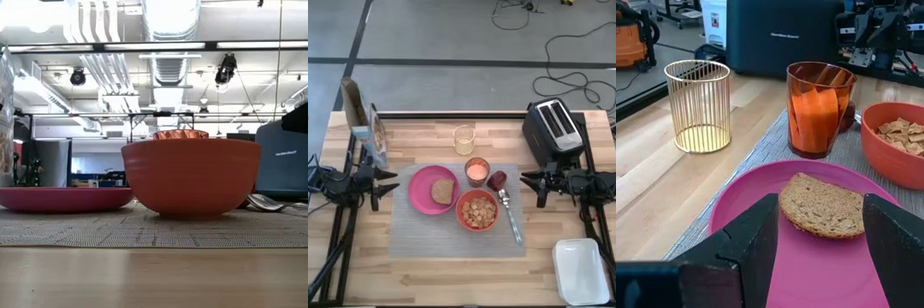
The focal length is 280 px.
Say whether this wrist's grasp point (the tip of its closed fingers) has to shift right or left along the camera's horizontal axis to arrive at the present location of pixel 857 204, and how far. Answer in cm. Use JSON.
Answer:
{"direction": "right", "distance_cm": 7.2}

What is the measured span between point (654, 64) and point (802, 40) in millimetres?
2912

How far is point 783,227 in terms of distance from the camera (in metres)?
0.273

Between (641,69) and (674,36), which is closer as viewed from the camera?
(641,69)

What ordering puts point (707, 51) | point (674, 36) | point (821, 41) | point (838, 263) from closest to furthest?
point (838, 263) < point (821, 41) < point (707, 51) < point (674, 36)

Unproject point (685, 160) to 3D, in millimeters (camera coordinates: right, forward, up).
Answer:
(-106, 366, -8)

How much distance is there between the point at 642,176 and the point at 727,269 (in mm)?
317

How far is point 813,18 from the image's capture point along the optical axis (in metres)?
0.542

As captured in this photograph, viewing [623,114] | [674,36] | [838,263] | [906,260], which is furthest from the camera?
[674,36]

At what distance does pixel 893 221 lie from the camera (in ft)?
0.249

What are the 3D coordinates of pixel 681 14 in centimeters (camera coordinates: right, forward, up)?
(-138.8, 453.8, 220.1)

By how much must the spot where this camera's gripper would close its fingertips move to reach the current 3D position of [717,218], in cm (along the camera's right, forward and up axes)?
(-6.8, 14.8, -3.8)

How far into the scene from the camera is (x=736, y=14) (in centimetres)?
54.9

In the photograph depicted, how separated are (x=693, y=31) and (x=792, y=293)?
4.664 metres

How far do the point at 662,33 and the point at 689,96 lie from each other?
169.78 inches

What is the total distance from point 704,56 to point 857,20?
0.357 meters

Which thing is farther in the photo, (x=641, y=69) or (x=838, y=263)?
(x=641, y=69)

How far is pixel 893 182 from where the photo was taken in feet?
1.062

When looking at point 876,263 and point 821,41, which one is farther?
point 821,41

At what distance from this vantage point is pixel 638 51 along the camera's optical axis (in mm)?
2875

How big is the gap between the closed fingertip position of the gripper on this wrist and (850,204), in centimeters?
18.9

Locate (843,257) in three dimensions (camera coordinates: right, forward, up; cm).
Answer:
(6.8, 24.9, -9.5)

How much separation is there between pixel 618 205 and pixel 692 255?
0.903ft

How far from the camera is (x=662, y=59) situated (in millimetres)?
3217

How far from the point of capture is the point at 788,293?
219mm

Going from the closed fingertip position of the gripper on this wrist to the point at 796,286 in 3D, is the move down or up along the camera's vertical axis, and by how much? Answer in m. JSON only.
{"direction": "down", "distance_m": 0.088}

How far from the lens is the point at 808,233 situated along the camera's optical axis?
0.269 m
